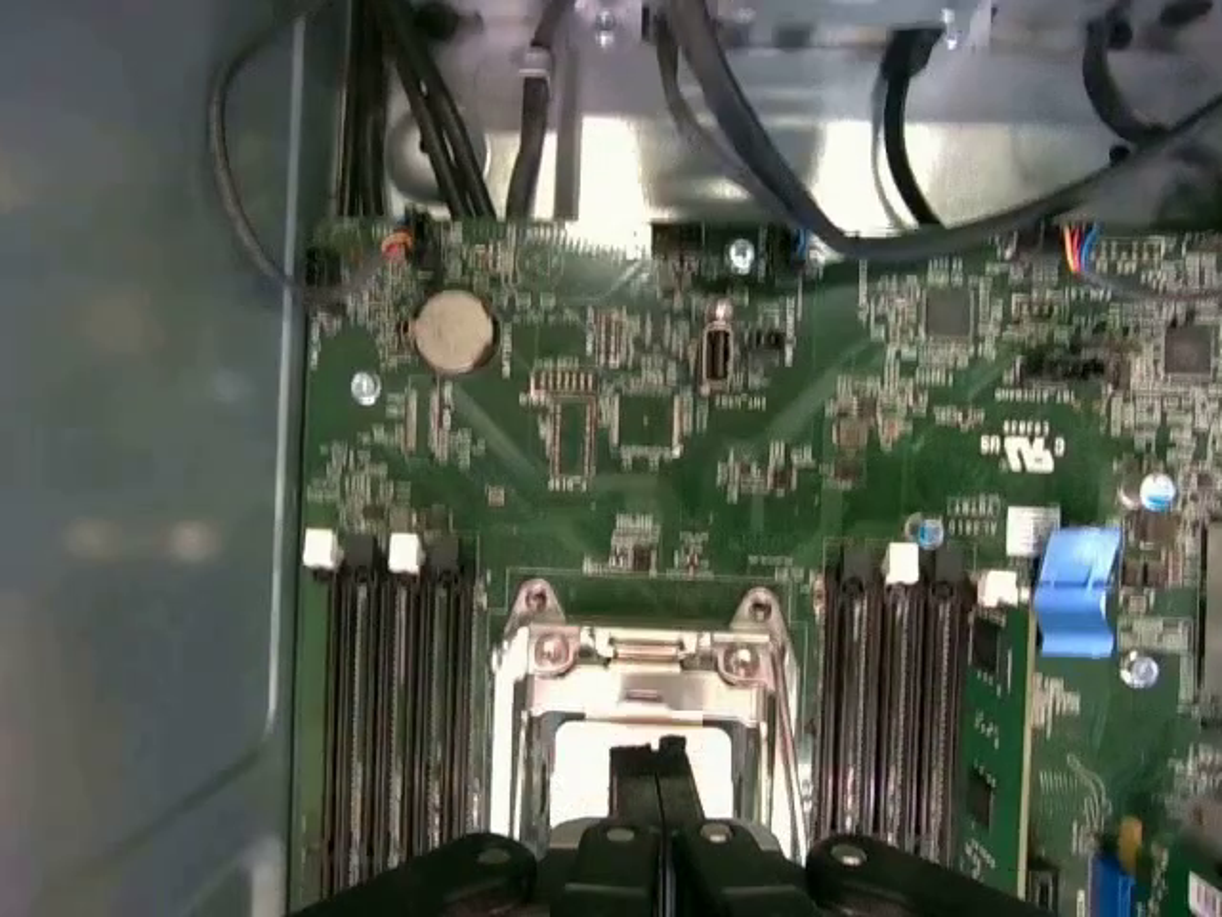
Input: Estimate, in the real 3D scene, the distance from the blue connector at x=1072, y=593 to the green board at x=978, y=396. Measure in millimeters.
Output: 52
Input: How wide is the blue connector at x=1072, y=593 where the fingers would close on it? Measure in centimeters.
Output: 1.7
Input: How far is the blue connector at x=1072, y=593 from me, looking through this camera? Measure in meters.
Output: 0.181
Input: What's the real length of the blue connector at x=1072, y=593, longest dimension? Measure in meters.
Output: 0.031
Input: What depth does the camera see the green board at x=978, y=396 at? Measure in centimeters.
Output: 18.6
